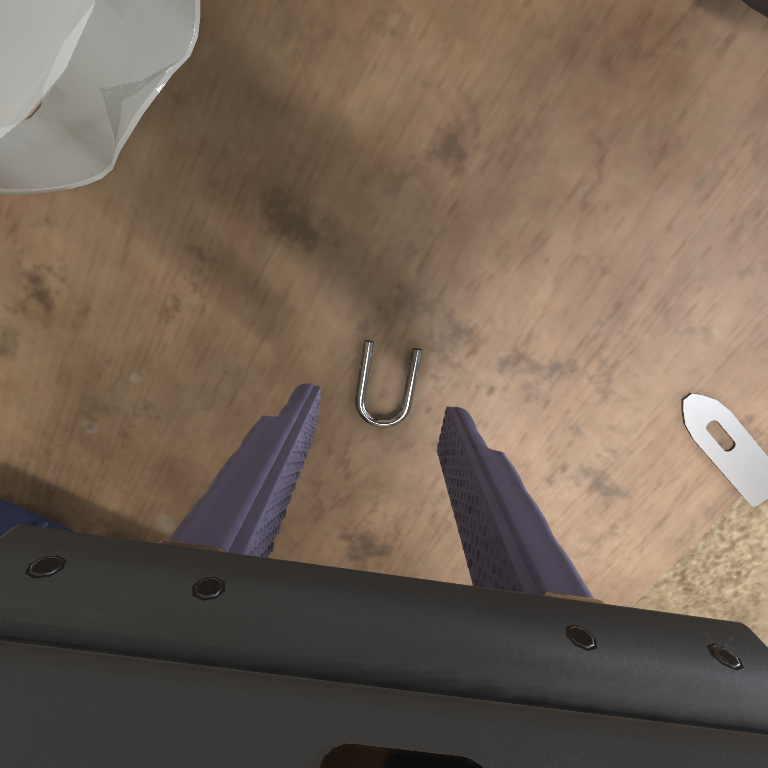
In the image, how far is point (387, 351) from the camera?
0.252 metres

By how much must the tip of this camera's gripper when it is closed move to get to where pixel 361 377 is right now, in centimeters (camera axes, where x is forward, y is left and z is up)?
(4.3, 1.1, 2.0)

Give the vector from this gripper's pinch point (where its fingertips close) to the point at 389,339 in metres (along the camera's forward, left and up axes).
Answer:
(0.043, -0.005, 0.042)

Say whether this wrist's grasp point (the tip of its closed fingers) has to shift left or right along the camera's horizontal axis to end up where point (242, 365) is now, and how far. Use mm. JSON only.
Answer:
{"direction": "left", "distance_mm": 81}

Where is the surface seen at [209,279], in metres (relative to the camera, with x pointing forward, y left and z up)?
(0.240, 0.096, 0.058)

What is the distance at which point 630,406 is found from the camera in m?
0.263

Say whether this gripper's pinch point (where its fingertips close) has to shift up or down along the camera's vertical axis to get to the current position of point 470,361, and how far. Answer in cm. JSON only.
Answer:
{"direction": "up", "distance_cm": 3.0}

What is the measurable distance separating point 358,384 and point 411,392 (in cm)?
3.1

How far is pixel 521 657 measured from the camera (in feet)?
0.208

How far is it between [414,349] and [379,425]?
50 millimetres

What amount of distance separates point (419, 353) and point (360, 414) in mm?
50

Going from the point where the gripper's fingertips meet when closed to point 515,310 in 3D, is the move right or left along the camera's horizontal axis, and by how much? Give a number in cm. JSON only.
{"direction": "right", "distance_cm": 7.6}

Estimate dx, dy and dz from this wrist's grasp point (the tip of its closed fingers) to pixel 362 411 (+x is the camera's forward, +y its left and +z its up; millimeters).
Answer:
(49, 11, 1)

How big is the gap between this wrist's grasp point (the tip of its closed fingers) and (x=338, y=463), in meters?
0.078

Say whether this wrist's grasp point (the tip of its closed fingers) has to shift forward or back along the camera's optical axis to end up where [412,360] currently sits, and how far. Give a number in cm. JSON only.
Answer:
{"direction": "forward", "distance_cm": 4.1}

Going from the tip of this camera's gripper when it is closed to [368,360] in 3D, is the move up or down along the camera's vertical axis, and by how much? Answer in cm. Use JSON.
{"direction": "up", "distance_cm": 3.0}

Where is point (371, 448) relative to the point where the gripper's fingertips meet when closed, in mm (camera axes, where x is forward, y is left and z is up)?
(63, 6, -23)

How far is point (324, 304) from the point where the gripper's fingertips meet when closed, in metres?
0.078

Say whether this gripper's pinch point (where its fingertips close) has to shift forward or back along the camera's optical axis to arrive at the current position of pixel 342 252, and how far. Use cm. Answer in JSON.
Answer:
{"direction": "forward", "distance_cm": 2.9}

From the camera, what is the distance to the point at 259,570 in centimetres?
7.1
